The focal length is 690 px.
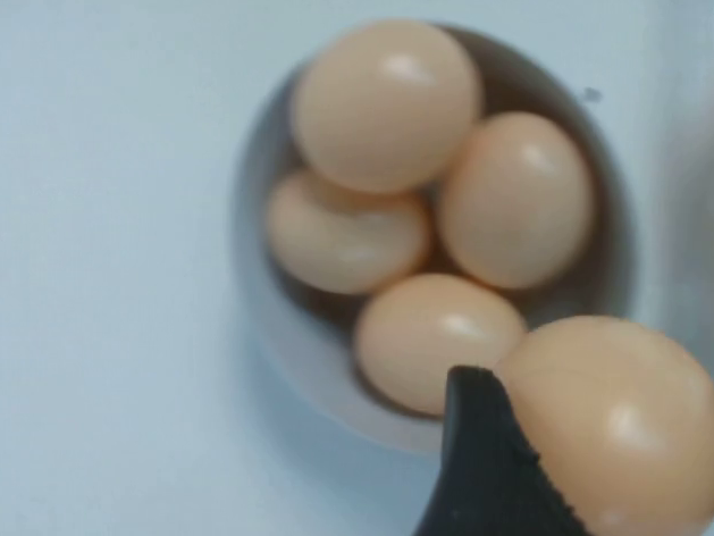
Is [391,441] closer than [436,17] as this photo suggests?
Yes

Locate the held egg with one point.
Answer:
(611, 433)

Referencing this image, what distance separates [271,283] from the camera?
0.777ft

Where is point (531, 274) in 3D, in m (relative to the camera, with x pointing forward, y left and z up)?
(0.209, -0.053, -0.002)

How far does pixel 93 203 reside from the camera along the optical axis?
1.055 feet

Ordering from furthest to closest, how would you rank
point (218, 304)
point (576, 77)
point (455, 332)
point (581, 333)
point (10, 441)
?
point (10, 441)
point (218, 304)
point (576, 77)
point (455, 332)
point (581, 333)

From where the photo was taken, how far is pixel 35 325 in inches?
13.24

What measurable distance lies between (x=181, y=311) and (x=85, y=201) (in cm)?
7.2

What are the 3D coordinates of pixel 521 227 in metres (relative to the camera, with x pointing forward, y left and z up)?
(0.200, -0.048, 0.012)

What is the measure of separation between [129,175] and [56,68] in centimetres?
6.7

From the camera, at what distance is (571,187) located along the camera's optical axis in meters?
0.196

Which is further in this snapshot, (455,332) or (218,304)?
(218,304)

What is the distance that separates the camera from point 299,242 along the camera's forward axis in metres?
0.218

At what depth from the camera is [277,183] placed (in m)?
0.230

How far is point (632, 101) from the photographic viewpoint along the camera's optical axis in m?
0.235

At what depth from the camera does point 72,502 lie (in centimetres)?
32.9

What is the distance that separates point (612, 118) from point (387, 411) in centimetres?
12.5

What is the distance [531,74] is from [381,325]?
8.7 centimetres
